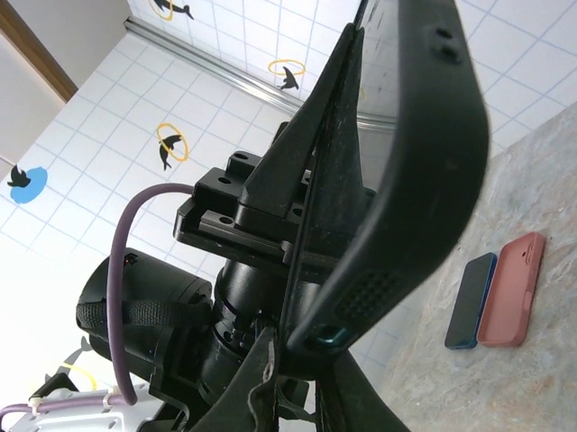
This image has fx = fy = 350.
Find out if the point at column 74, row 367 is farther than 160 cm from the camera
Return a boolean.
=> false
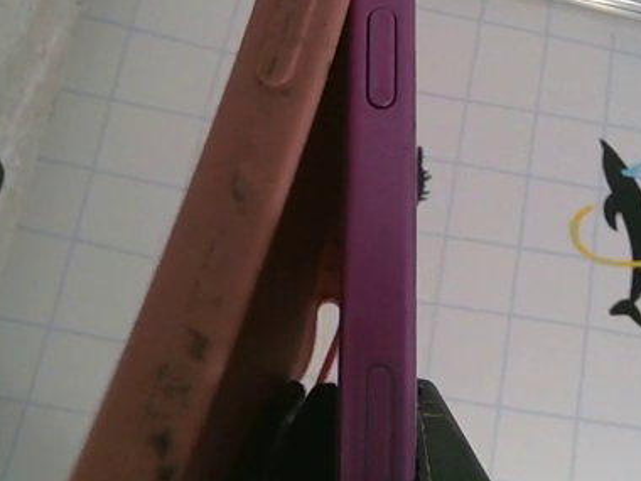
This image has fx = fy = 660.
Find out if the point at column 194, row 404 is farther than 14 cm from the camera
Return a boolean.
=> false
